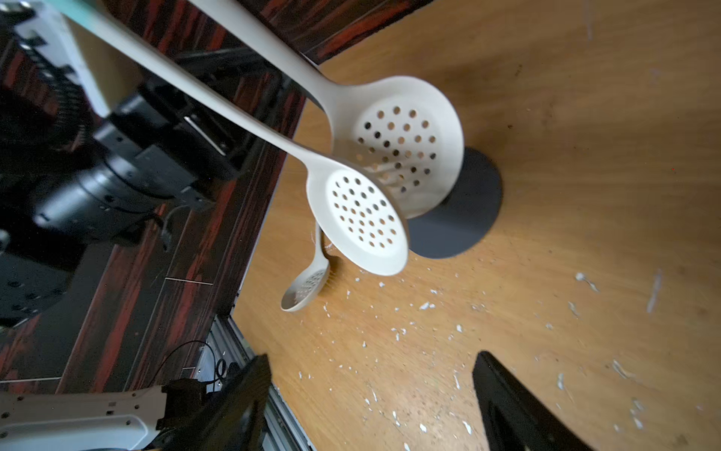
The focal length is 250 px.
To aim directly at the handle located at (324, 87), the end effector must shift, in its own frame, up.
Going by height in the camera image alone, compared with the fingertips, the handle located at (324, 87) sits higher.
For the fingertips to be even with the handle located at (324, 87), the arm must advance 12.9 cm.
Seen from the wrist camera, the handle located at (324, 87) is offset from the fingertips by 2.9 cm to the left.
